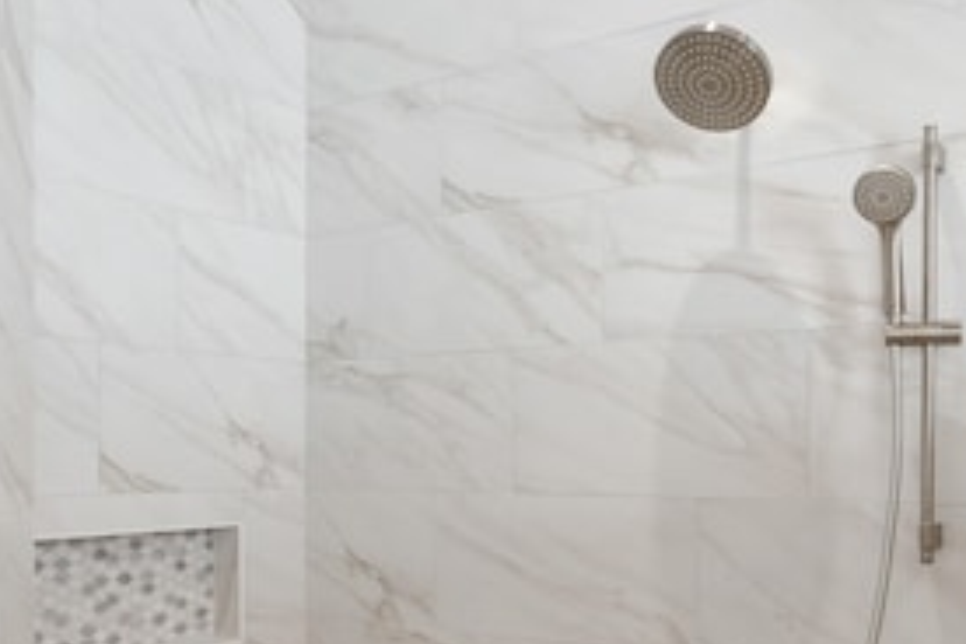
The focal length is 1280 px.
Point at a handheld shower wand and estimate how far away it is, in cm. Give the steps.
Pixel: (887, 222)
Endpoints: (880, 166), (897, 323)
Apparent span = sqrt((897 - 880)^2 + (323 - 166)^2) = 158 px
Physical span ≈ 23.7 cm
Depth = focal length * physical span / apparent span = 1280 * 23.7 / 158 = 192.0 cm
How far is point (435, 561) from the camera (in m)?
2.535
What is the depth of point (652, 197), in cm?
224.7
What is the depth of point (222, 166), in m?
2.567
